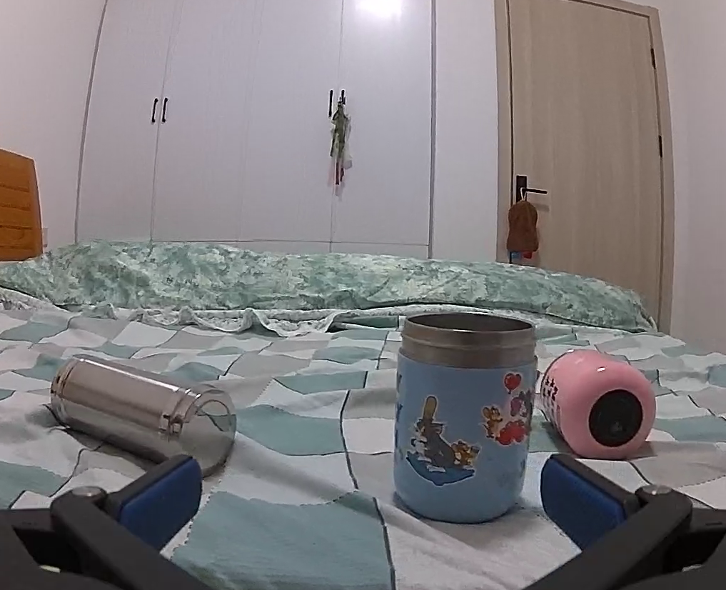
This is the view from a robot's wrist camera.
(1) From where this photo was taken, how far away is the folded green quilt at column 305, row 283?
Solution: I'd say 49.5 inches.
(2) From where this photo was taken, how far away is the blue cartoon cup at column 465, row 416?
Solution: I'd say 11.0 inches.
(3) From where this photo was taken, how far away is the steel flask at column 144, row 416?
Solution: I'd say 13.5 inches.
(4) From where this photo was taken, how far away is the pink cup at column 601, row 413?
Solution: I'd say 15.0 inches.
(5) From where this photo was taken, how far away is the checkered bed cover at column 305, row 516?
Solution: I'd say 11.1 inches.
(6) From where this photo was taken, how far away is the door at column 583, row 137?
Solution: I'd say 93.4 inches.
